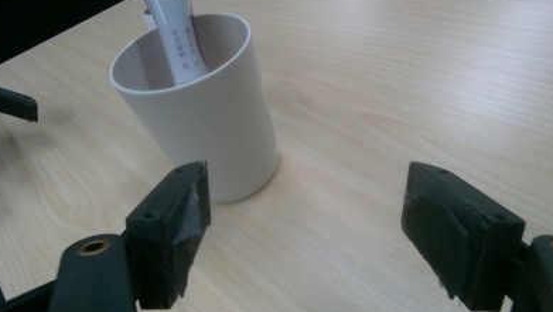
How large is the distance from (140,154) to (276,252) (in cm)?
15.3

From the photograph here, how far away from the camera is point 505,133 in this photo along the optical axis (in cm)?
20.4

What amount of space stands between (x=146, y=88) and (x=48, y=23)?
51.1 centimetres

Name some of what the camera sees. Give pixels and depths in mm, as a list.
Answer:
- white plastic cup (197, 117): 152 mm
- toothpaste tube (173, 33): 156 mm

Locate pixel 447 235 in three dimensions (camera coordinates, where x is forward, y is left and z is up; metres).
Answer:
(0.077, -0.043, -0.020)

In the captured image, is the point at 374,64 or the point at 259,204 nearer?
the point at 259,204

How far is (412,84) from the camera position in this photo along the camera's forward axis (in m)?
0.254

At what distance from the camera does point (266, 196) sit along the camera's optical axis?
0.682 ft

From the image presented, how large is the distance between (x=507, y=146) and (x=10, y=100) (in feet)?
1.318

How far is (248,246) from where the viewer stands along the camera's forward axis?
187mm

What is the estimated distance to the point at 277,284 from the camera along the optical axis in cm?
16.9

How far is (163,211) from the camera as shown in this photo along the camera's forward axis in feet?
0.227

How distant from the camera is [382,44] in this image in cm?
30.1

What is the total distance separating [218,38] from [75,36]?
41.6 centimetres

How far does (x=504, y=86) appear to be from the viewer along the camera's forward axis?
9.14 inches

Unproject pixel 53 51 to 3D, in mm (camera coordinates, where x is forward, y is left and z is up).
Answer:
(457, 332, 156)

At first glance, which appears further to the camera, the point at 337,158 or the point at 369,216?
the point at 337,158

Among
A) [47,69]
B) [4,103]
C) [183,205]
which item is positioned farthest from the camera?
[47,69]
